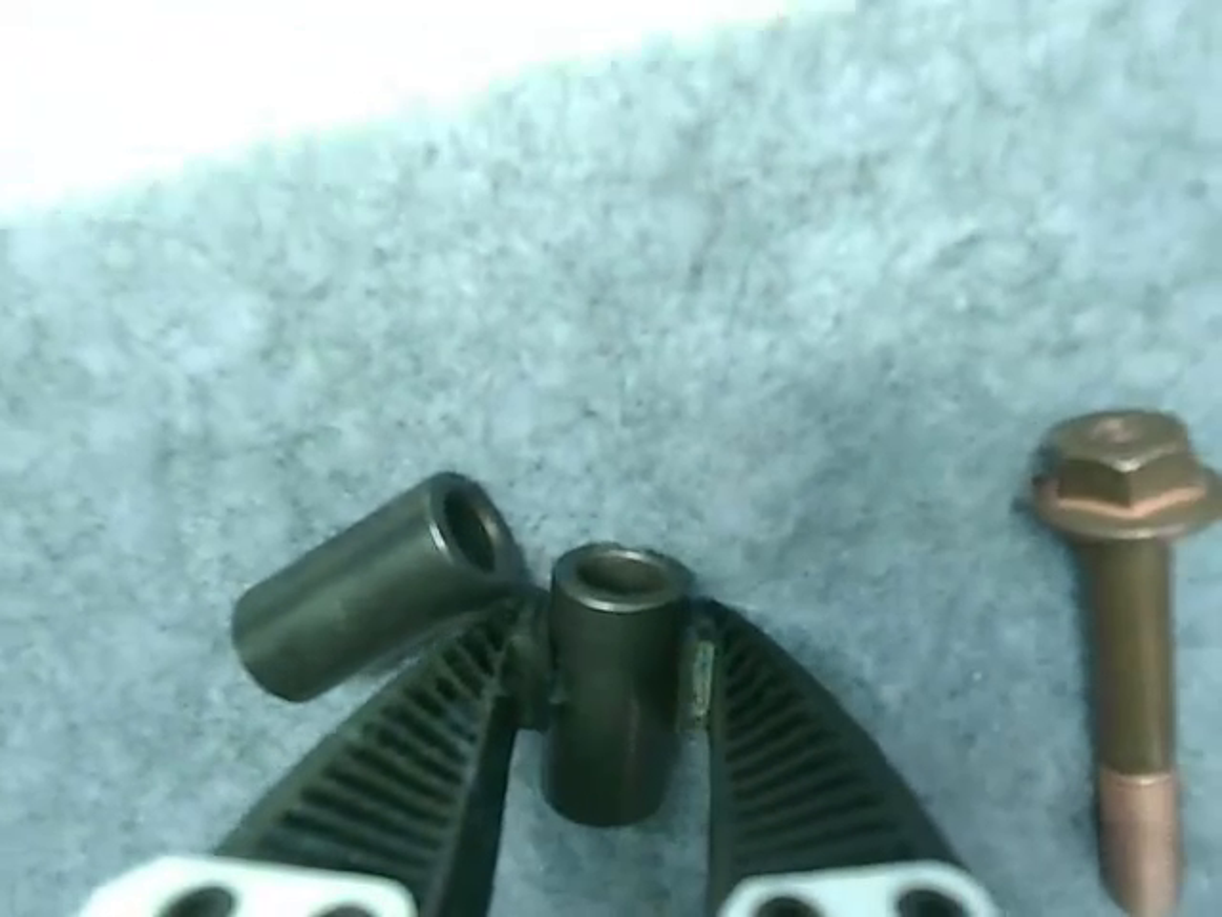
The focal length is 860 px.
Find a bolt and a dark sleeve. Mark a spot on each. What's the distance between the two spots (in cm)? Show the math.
Bolt: at (1131, 633), depth ~ 10.4 cm
Dark sleeve: at (611, 717), depth ~ 10.6 cm
Difference in the image plane ~ 6.4 cm
Depth difference = 10.6 - 10.4 = 0.2 cm
Straight-line distance = sqrt(difference in the image plane**2 + depth difference**2) = sqrt(6.4**2 + 0.2**2) = 6.4 cm
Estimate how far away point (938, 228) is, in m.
0.10
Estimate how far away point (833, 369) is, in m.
0.10
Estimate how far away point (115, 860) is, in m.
0.15
